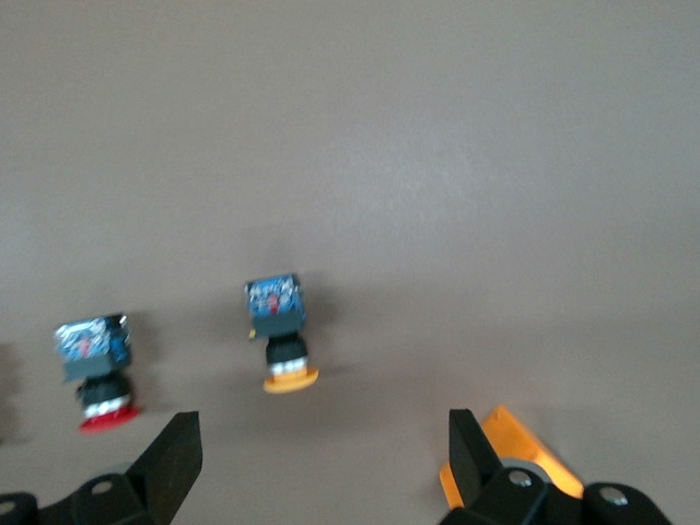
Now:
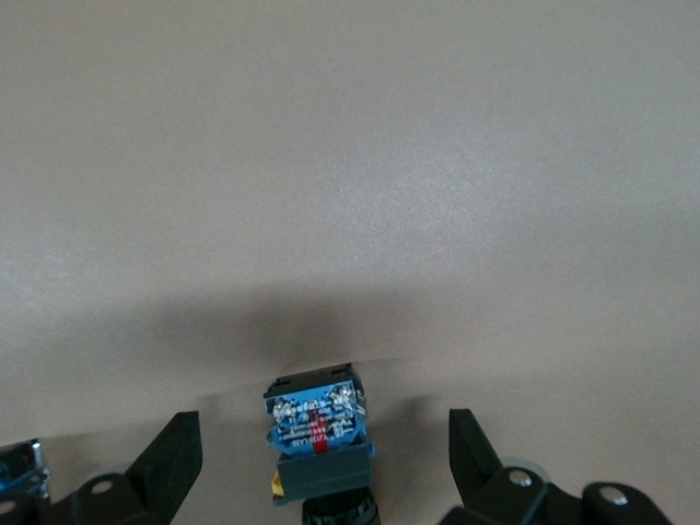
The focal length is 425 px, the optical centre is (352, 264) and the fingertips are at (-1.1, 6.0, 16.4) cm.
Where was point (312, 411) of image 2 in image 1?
[270, 293]
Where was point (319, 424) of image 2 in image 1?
[273, 299]
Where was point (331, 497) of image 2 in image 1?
[281, 339]
